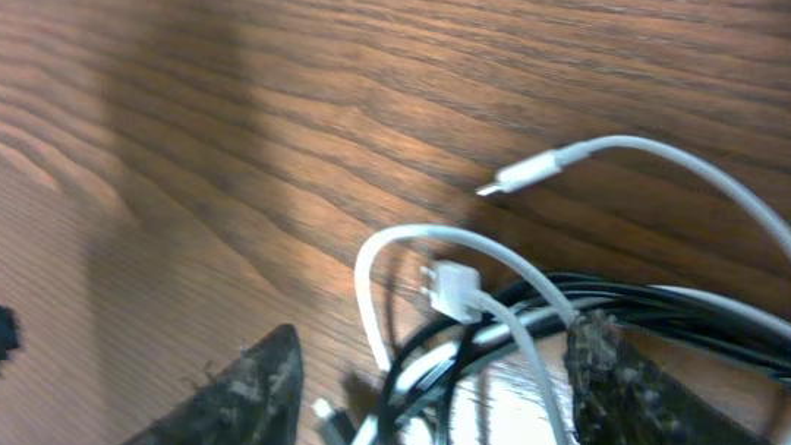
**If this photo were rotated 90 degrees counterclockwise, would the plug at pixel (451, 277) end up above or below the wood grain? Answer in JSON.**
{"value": "above"}

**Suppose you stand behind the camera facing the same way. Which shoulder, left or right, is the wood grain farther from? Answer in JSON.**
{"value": "right"}

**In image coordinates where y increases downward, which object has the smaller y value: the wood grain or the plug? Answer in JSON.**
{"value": "the wood grain"}

